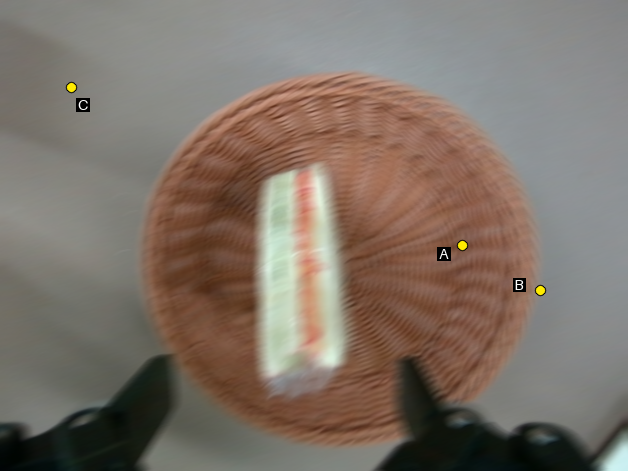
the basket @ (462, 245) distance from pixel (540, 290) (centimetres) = 9.0
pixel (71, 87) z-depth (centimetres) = 31.6
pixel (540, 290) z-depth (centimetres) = 33.4
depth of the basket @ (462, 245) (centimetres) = 31.2
